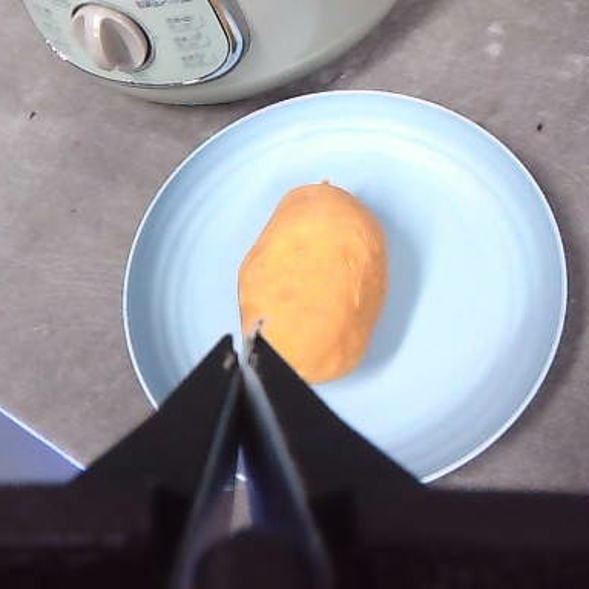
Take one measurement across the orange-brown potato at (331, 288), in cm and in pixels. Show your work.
Actual size ≈ 6.1 cm
Opposite edges: (257, 242), (376, 317)
Size in the image = sqrt((376 - 257)^2 + (317 - 242)^2) = 141 px
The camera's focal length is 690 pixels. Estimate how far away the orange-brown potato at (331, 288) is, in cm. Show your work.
Depth = focal length * actual size / size in the image = 690 * 6.1 / 141 = 29.9 cm
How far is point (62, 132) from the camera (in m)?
0.440
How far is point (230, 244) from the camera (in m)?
0.363
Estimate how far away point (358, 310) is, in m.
0.287
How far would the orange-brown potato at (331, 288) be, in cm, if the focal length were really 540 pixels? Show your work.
Depth = focal length * actual size / size in the image = 540 * 6.1 / 141 = 23.4 cm
